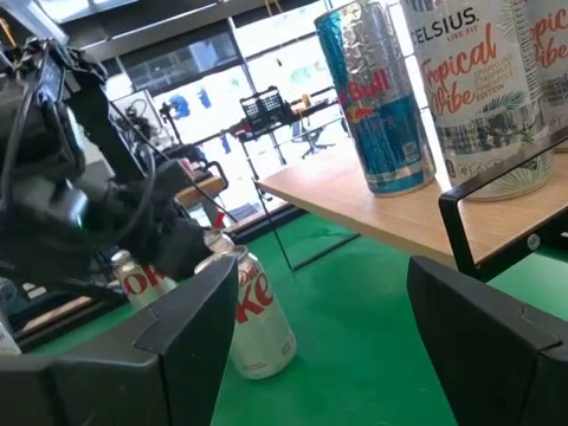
I'd like to know how much farther point column 258, row 142 is than point column 51, row 136 from where the camera is.
[A] 429.2 centimeters
[B] 294.6 centimeters
B
How far is point column 168, row 253 to point column 392, row 228?
[A] 38.8 centimeters
[B] 21.5 centimeters
B
Answer this for the image: point column 447, row 28 closer to the camera than point column 373, row 170?
[A] No
[B] Yes
B
Point column 392, row 228 closer than 10 centimeters to the lens?
[A] Yes
[B] No
B
how far point column 51, row 136 from point column 373, row 170
[A] 7.5 centimeters
[B] 4.0 centimeters
[C] 26.7 centimeters
[D] 14.2 centimeters
C
how far apart point column 258, row 142 and point column 188, row 91
[A] 68.8 centimeters
[B] 149.9 centimeters
[C] 31.6 centimeters
A
Does the camera see point column 168, row 253 from a shorter distance than point column 188, row 91?
[A] Yes
[B] No
A
